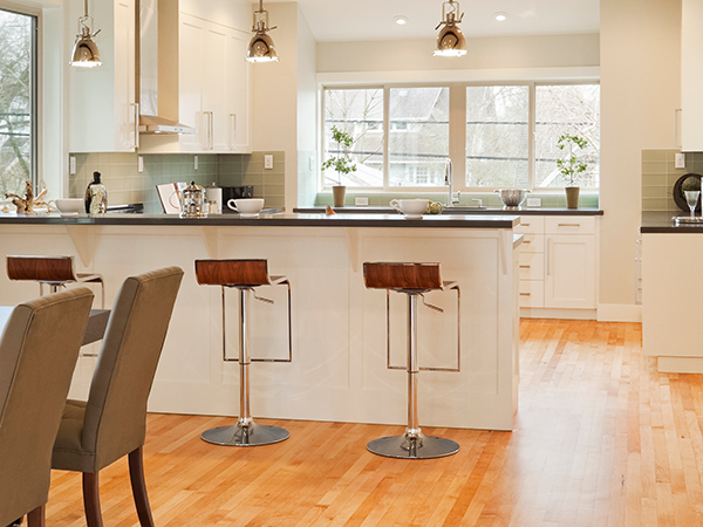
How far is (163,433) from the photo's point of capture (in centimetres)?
478

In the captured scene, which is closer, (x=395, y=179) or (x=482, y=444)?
(x=482, y=444)

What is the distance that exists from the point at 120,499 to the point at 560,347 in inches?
162

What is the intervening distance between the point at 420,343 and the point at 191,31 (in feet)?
10.6

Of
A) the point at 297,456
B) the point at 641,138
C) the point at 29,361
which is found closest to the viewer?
the point at 29,361

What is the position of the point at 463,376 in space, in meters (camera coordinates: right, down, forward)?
(0.49, 0.49, 4.88)

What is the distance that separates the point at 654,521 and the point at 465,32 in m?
6.00

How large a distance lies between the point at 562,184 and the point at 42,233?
5.08 meters

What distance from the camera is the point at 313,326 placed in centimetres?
502

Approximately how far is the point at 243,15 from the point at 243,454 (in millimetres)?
4539

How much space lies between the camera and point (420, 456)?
14.4ft

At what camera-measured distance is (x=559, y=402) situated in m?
5.47

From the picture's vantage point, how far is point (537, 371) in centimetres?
632

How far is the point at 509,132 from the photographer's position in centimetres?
927

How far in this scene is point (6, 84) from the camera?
233 inches

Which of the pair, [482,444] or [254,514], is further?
[482,444]

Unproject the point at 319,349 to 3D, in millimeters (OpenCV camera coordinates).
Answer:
(-147, 389, 5029)

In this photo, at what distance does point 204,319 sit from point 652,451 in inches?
80.4

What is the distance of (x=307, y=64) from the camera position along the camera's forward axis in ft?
29.5

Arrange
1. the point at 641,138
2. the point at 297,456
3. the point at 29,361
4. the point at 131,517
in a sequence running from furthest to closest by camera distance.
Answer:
1. the point at 641,138
2. the point at 297,456
3. the point at 131,517
4. the point at 29,361

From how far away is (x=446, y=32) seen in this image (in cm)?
523

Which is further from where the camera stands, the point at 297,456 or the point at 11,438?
the point at 297,456

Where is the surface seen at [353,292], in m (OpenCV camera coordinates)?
(0.01, 0.13, 4.95)
